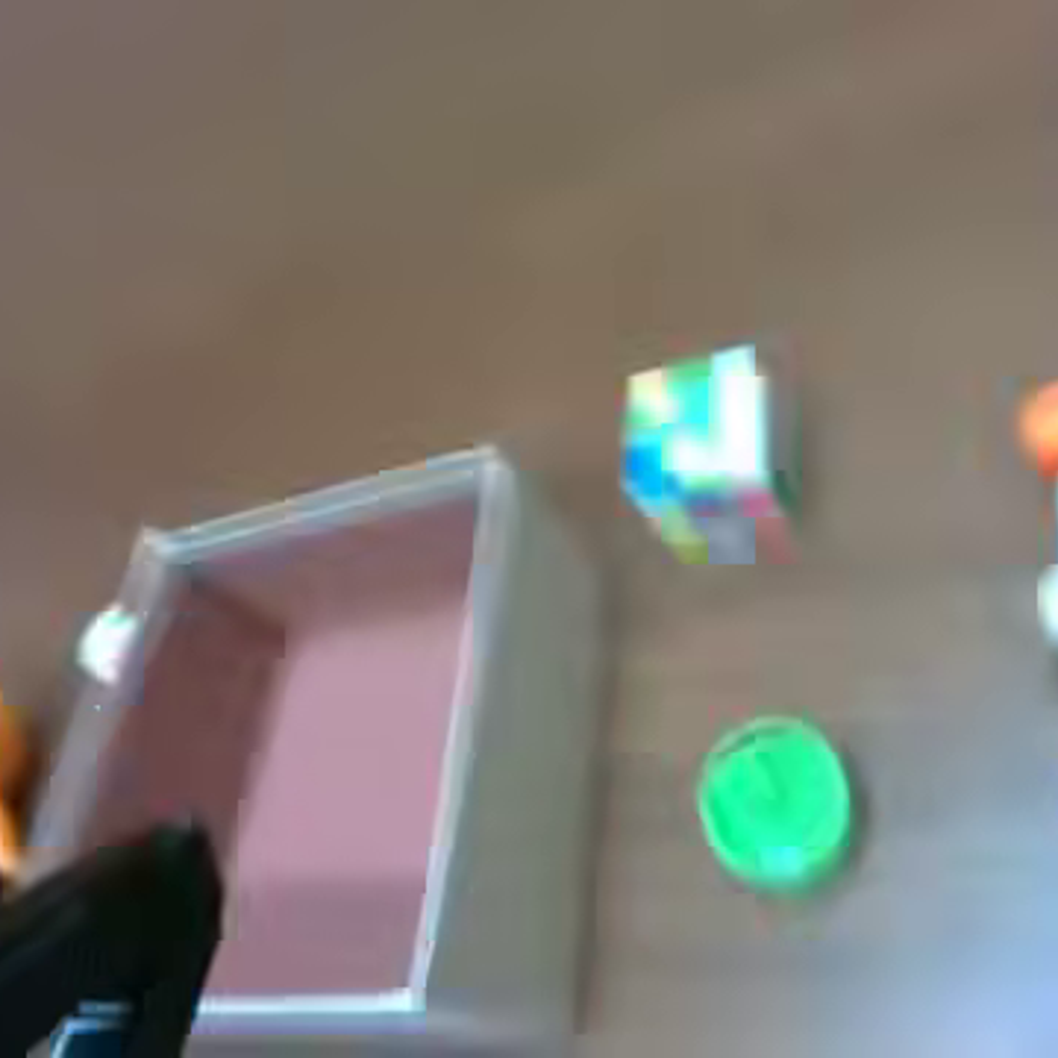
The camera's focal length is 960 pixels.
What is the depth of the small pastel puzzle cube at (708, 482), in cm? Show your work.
True span ≈ 9.0 cm
Endpoints: (708, 357), (708, 562)
Span in the image = 562 - 357 = 205 px
Distance = focal length * true span / span in the image = 960 * 9.0 / 205 = 42.1 cm
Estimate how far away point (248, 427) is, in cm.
65.1
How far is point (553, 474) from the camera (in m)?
0.495
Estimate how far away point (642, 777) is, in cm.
37.7
